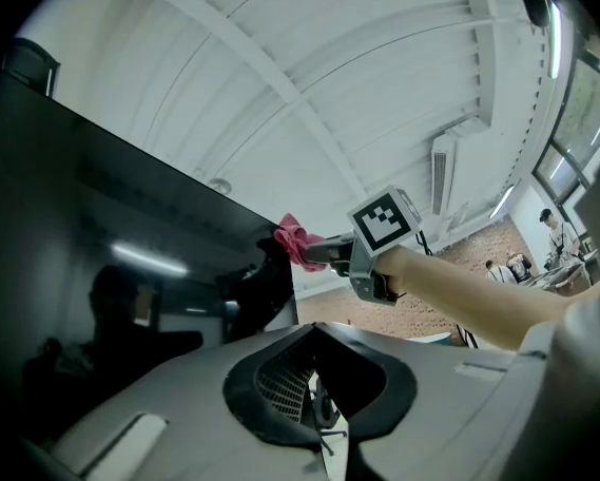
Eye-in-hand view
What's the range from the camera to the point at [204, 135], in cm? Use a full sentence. The distance between the lens and the point at [204, 135] is 105.7 cm.
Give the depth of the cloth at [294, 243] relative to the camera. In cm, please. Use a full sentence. The distance between the lens and the cloth at [294, 243] is 26.9 cm.
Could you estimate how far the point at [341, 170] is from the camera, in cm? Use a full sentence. The point at [341, 170] appears at a camera distance of 151.8 cm.
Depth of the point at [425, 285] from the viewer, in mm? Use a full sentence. The point at [425, 285] is at a depth of 164 mm.
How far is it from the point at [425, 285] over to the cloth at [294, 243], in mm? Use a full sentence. The cloth at [294, 243] lies at a distance from the point at [425, 285] of about 203 mm.
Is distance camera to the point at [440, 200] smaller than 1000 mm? No
